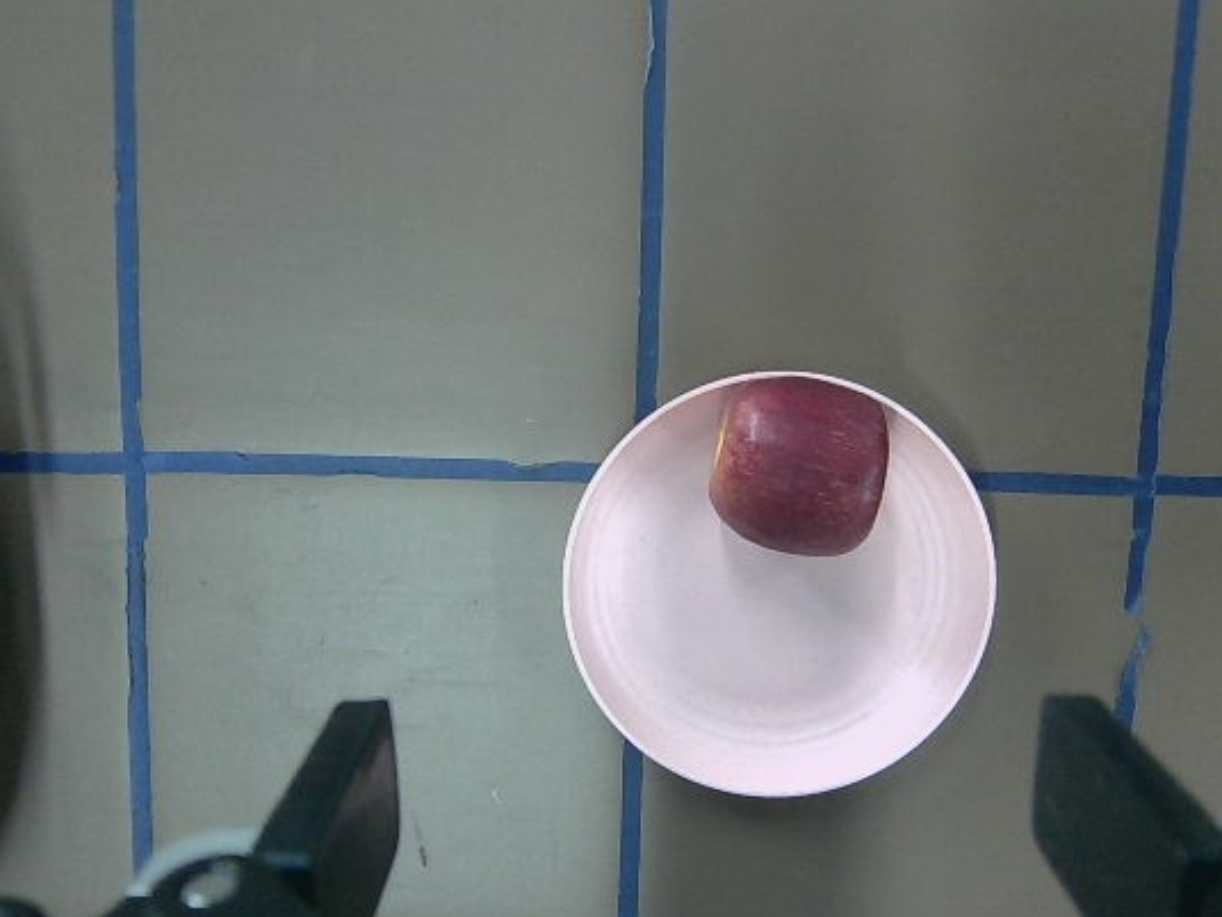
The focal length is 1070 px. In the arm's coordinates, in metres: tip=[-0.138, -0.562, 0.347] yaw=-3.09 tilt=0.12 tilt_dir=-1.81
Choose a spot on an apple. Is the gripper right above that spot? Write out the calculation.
Apple: pixel (796, 477)
Going straight down, the gripper lands at: (653, 485)
Offset right in the picture ≈ 0.056 m
Offset up in the picture ≈ 0.010 m
Picture right, in the arm's axes = (cos(yaw), sin(yaw)) = (cos(-3.09), sin(-3.09)) = (-0.999, -0.052)
Picture up, in the arm's axes = (-sin(yaw), cos(yaw)) = (0.052, -0.999)
Move = offset right · picture right + offset up · picture up = 0.056 · (-0.999, -0.052) + 0.010 · (0.052, -0.999) = (-0.055, -0.013) m
Target = tip + move = (-0.138, -0.562) + (-0.055, -0.013) = (-0.193, -0.575) m
Distance to move = √((-0.055)² + (-0.013)²) = 0.057 m
Lined up (within 0.02 m)? 0.057 ≥ 0.02, so no
